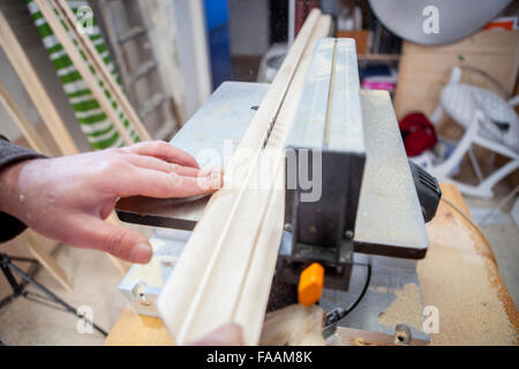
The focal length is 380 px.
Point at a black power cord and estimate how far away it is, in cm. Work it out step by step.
Position in the image: (345, 311)
Opposite edges: (325, 329), (370, 265)
Apparent span = √((370 - 325)² + (329 - 265)²) = 78 px
Actual span ≈ 8.6 cm
Depth = focal length · actual span / apparent span = 380 · 8.6 / 78 = 41.9 cm
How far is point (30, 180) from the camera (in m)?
0.382
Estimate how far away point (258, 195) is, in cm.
37.3
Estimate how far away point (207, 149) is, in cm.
51.2
